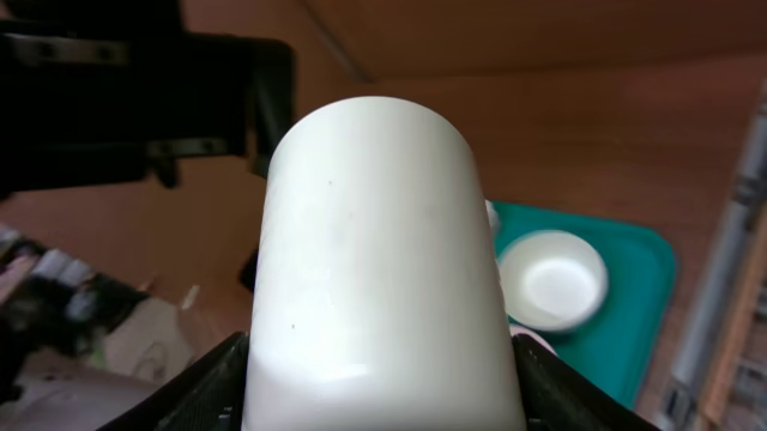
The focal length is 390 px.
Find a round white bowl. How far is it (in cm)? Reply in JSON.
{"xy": [553, 268], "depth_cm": 46.9}
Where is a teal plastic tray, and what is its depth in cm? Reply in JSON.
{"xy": [605, 348], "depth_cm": 40.7}
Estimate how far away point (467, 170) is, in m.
0.103
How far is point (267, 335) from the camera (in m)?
0.077
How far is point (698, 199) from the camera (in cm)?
44.1
